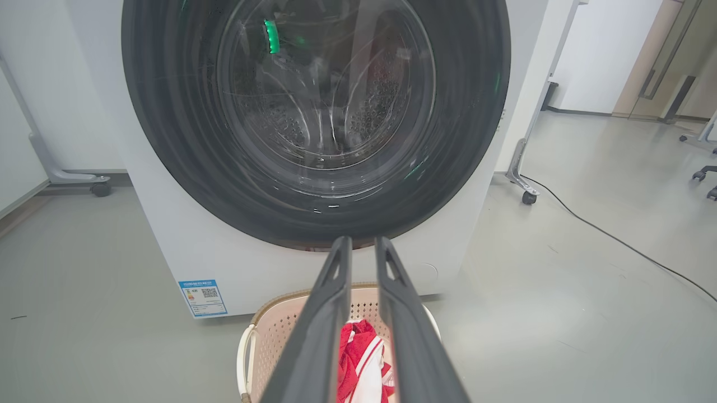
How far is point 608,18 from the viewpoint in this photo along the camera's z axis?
2.200 meters

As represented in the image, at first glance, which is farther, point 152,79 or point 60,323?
point 60,323

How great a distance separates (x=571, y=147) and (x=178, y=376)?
2316 millimetres

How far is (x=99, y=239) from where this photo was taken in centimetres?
73.1

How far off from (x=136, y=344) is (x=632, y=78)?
154.71 inches

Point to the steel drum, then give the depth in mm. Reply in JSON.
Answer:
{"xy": [370, 112], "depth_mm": 415}

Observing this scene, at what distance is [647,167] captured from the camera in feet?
5.333

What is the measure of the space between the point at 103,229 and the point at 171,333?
477mm

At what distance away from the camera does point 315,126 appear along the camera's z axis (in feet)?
1.375

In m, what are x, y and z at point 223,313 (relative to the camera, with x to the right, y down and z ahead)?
(-0.269, 0.194, 0.540)

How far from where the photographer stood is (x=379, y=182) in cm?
43.7

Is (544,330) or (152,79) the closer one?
(152,79)

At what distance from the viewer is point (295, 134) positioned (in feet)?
1.373

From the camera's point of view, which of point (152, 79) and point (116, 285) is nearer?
point (152, 79)

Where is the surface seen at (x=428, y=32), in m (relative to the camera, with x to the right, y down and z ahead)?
(0.085, -0.224, 0.326)

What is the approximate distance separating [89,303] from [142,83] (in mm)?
551

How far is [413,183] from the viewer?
417 millimetres

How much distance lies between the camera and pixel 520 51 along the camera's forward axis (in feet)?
1.202
